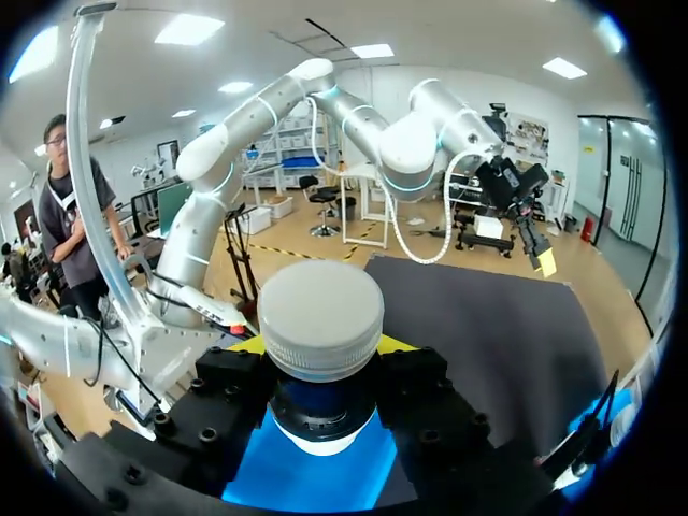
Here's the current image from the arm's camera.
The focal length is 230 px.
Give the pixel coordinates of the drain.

No drain in view

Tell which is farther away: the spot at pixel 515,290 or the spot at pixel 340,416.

spot at pixel 515,290

